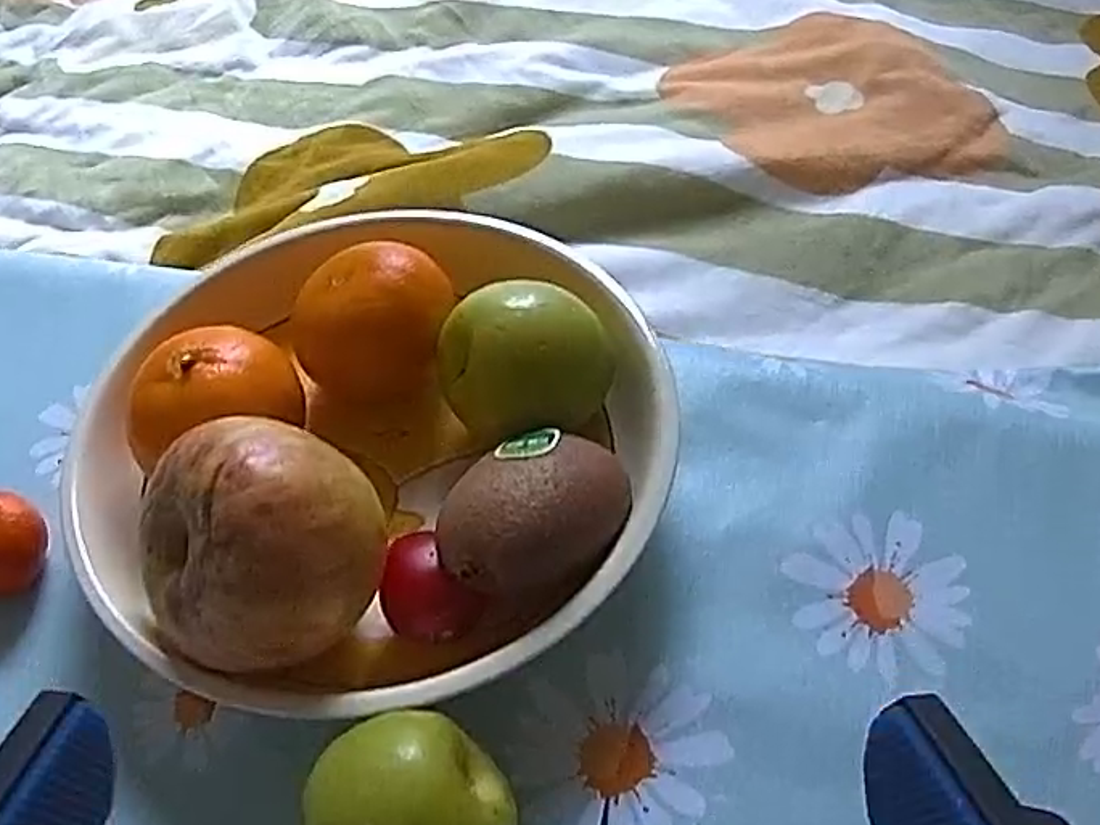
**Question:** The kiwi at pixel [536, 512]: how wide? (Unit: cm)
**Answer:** 4.1 cm

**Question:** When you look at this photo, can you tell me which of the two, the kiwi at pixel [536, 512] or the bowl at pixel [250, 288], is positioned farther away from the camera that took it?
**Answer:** the bowl

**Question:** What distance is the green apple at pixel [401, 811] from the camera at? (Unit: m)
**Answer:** 0.218 m

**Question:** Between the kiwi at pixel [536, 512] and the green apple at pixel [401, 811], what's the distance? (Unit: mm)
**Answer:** 87 mm

